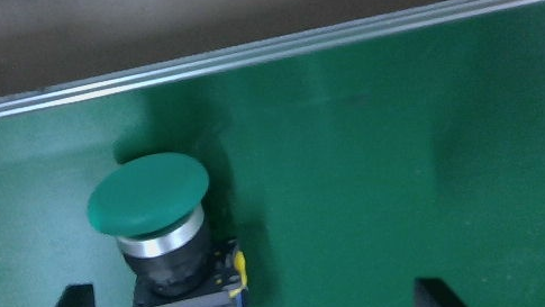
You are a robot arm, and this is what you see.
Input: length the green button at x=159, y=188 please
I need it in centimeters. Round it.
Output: 4 centimeters
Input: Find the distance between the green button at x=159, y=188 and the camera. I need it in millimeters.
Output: 166 millimeters
